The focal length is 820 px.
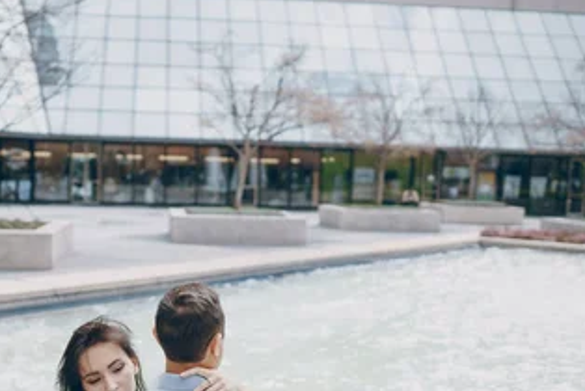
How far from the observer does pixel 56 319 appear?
1011cm

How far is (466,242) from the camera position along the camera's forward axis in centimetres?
2113

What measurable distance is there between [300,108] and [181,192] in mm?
9474

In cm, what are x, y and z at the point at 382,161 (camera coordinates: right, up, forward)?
(286, 109, 2688)

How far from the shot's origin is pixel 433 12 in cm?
4002

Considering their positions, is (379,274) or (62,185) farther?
(62,185)

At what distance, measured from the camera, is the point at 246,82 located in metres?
32.8

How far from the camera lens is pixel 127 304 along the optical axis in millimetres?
11319

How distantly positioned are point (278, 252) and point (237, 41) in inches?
781

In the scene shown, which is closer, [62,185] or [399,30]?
[62,185]

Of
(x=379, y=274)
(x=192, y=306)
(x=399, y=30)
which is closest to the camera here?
(x=192, y=306)

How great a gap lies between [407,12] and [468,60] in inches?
160

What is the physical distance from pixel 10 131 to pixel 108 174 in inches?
179

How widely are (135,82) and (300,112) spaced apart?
33.0ft

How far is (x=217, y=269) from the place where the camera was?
534 inches

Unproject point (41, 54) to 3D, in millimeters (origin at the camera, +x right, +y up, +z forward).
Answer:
(-10124, 5704, 32562)

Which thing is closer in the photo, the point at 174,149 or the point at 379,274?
the point at 379,274

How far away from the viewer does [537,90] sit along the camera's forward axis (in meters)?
36.9

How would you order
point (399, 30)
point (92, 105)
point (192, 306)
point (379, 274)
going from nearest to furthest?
point (192, 306) < point (379, 274) < point (92, 105) < point (399, 30)

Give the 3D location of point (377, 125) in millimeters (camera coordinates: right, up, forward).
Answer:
(3066, 2546, 30833)

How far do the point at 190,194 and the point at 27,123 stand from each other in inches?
284

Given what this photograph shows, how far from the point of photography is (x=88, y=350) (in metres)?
2.20

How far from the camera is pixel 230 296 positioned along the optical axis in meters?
12.3
